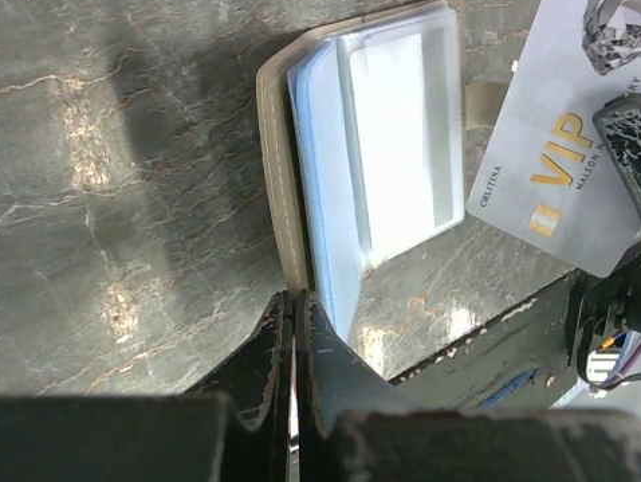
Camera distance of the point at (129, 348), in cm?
roughly 17.0 centimetres
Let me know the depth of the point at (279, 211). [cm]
roughly 13.9 centimetres
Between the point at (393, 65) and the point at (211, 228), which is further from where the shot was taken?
the point at (393, 65)
